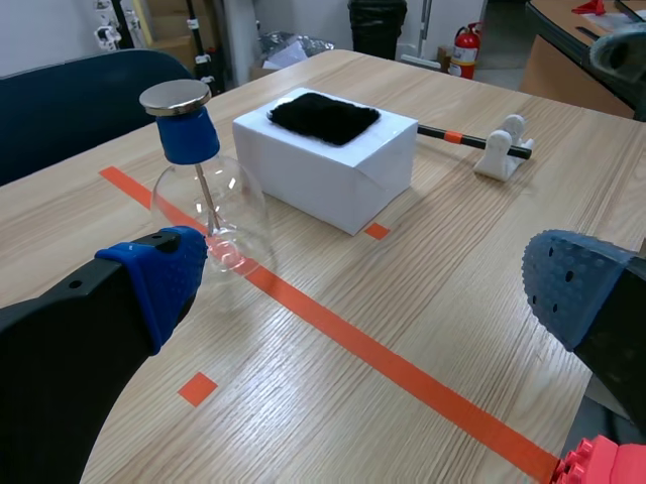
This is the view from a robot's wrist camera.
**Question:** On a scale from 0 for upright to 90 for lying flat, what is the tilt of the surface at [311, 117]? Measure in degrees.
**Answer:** 81

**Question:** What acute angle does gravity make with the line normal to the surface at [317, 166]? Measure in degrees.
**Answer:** 89

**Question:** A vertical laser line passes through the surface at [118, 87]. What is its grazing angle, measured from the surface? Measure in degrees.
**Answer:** 40

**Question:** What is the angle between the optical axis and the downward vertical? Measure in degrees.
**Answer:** 48

